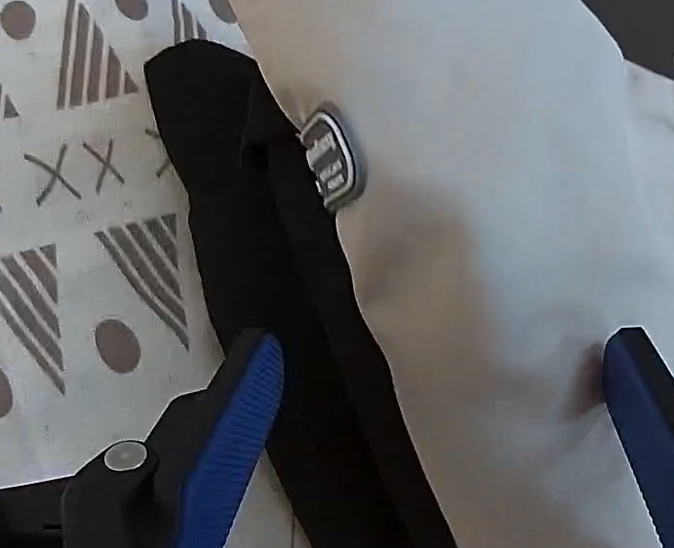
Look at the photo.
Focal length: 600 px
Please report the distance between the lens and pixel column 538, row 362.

Around 11.8 cm.

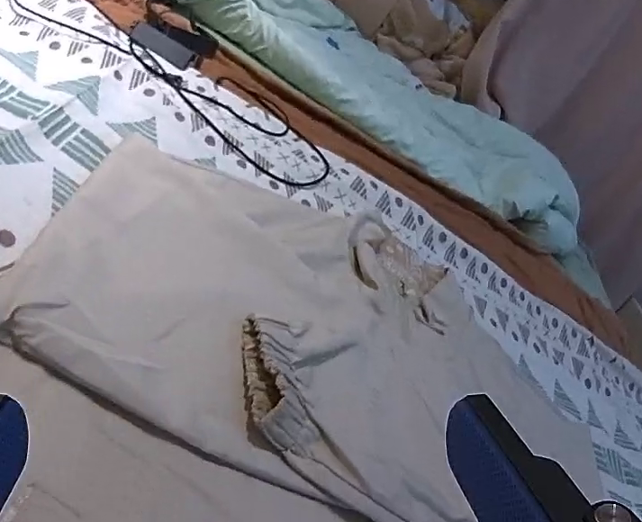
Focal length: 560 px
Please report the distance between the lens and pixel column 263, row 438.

Around 33.7 cm.

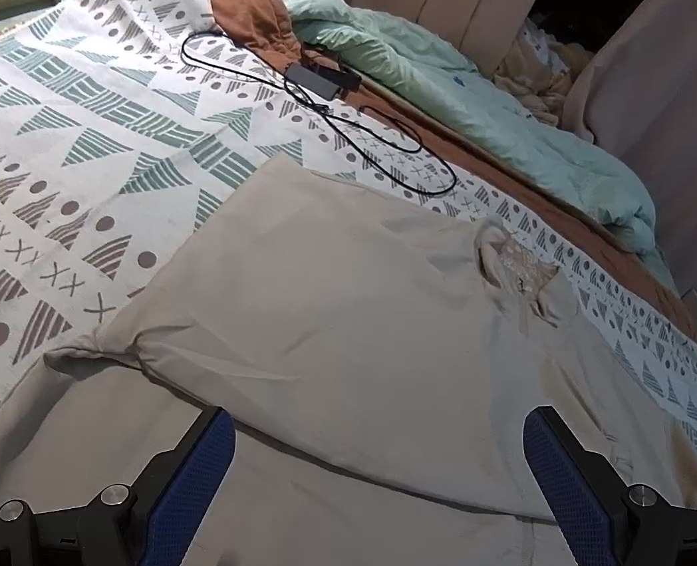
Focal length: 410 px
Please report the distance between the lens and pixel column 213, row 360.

Around 22.7 cm.

